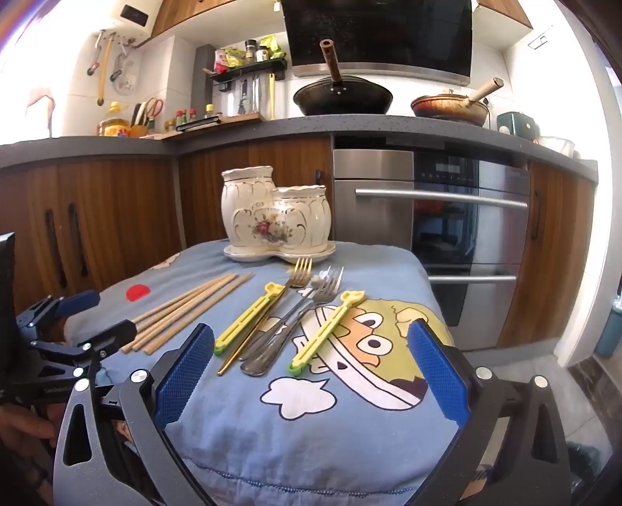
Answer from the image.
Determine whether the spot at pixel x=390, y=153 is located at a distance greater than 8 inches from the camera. yes
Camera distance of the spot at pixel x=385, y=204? about 22 inches
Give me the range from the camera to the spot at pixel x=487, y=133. about 17 inches
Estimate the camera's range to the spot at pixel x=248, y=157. about 23 inches
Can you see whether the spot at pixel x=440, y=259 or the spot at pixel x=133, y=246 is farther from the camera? the spot at pixel x=440, y=259
